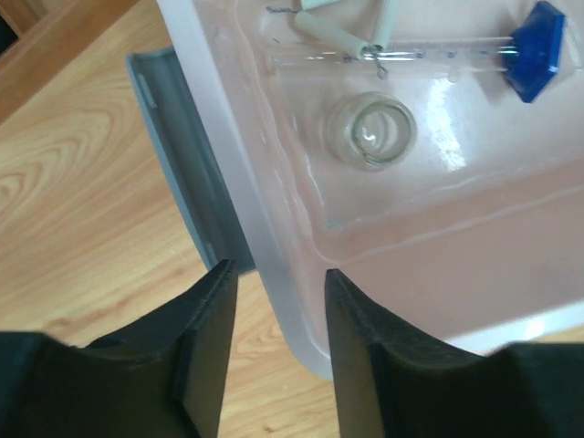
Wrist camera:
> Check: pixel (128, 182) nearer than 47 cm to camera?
Yep
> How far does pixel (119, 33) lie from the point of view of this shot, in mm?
269 mm
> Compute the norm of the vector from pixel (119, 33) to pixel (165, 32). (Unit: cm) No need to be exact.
3 cm
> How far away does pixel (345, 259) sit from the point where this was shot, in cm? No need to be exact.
29 cm
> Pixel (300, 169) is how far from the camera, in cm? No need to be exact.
29 cm
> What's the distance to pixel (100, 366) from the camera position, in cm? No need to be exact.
4 cm
